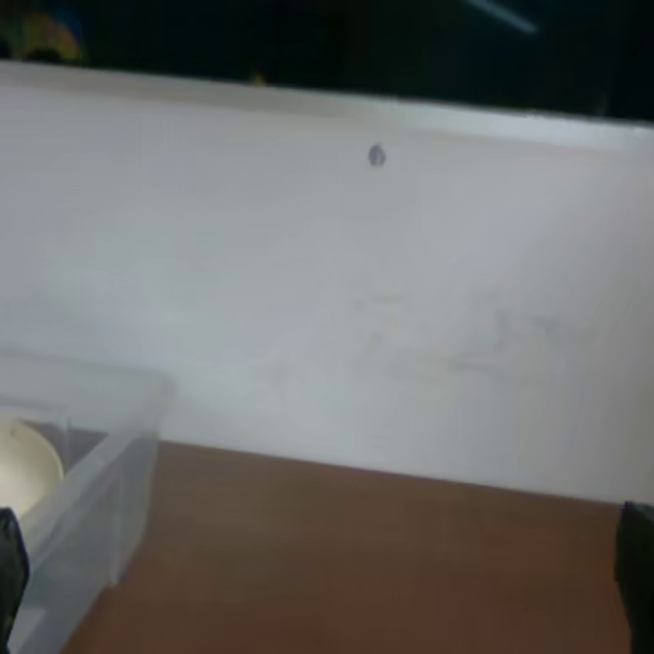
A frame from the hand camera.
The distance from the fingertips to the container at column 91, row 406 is 42 centimetres.
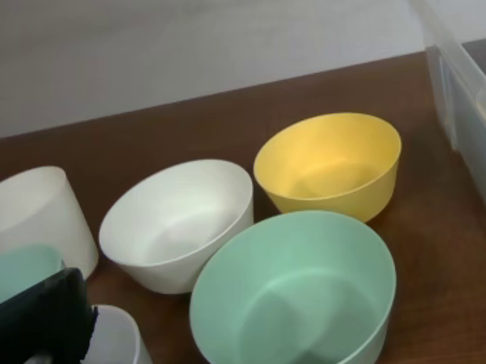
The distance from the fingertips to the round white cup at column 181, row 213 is 32 centimetres.
